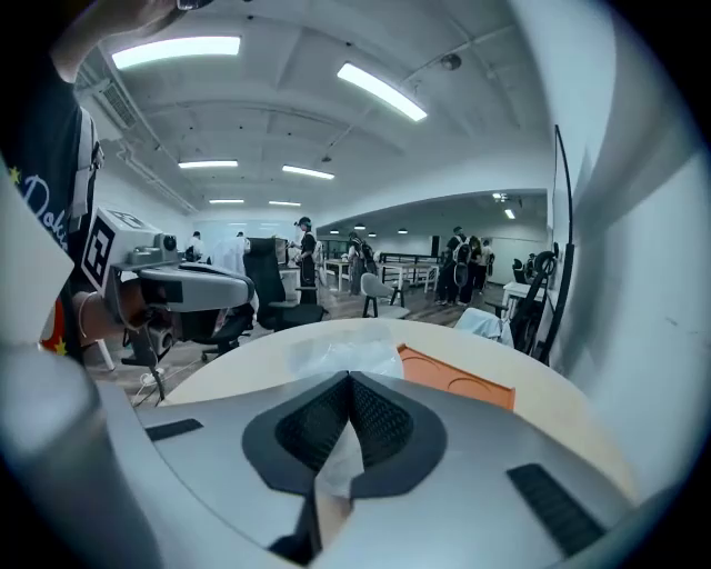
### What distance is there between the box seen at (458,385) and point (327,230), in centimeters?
600.5 cm.

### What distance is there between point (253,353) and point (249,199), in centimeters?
651.2 cm.

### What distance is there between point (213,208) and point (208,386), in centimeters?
688.5 cm.

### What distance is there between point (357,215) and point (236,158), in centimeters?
374.0 cm.

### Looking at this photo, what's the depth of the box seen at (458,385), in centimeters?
24.0 cm.

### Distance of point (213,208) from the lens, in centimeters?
453.4 cm.

